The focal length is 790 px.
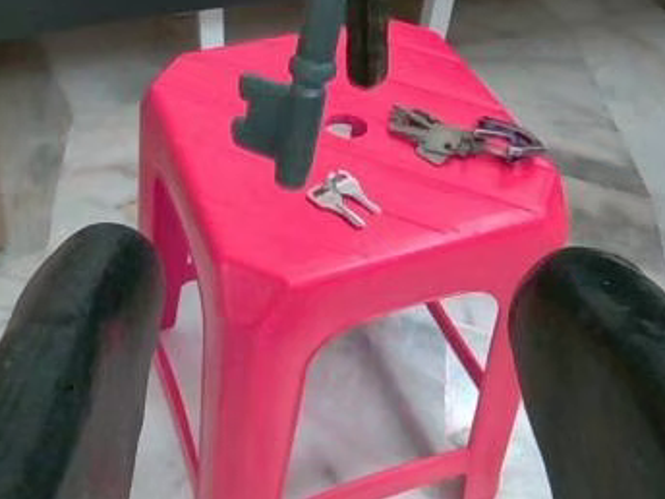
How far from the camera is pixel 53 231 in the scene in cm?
111.0

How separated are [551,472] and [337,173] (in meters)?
0.492

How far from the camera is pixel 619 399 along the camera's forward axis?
7.8 centimetres

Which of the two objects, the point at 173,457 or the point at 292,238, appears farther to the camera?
the point at 173,457

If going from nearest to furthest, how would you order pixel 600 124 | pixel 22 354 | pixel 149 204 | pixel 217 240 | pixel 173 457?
pixel 22 354, pixel 217 240, pixel 149 204, pixel 173 457, pixel 600 124

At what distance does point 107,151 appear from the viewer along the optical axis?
1.227 m

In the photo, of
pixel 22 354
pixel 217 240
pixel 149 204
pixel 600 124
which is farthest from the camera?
pixel 600 124

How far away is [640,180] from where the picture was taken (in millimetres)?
1290

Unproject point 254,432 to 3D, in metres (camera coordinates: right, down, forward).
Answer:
(-0.062, 0.142, 0.608)

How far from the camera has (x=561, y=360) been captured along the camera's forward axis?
93mm

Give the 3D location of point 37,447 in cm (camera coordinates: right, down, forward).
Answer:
(-2.3, 1.6, 6.0)

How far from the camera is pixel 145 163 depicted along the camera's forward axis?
0.702 metres

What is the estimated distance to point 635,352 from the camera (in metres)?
0.078

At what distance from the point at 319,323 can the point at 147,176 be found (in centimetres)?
25.9

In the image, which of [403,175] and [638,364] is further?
[403,175]

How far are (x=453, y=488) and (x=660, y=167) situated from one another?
2.324 ft

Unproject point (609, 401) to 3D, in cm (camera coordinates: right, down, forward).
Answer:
(2.7, 1.5, 8.0)

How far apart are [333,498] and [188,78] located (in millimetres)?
409

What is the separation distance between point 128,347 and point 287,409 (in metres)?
0.526

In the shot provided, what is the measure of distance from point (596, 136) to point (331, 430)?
0.736m

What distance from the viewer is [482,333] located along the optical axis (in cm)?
105.0

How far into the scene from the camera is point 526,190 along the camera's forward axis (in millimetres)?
589

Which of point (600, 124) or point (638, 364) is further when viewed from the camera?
point (600, 124)
